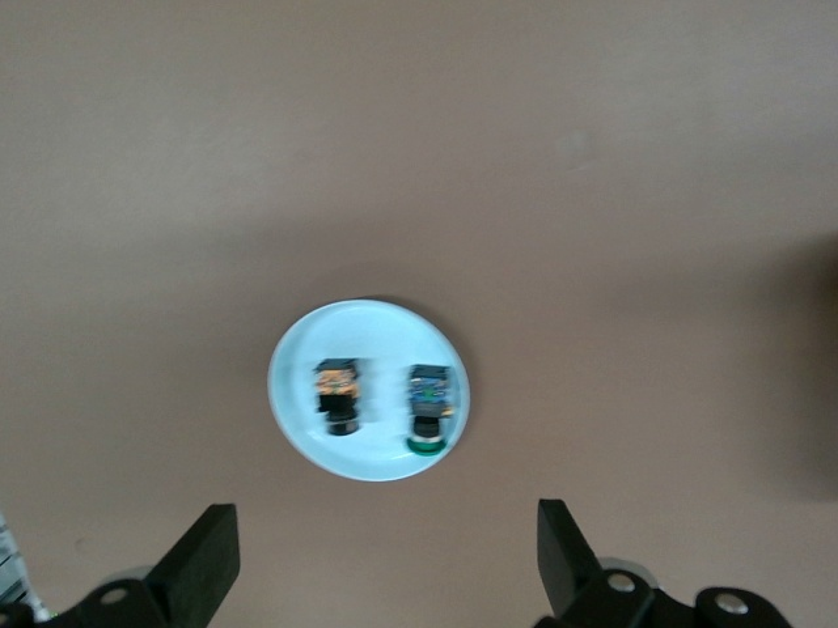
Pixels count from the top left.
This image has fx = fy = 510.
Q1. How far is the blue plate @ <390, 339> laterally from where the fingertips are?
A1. Maybe 0.020 m to the left.

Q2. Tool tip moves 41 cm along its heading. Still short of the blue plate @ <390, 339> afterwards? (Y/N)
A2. N

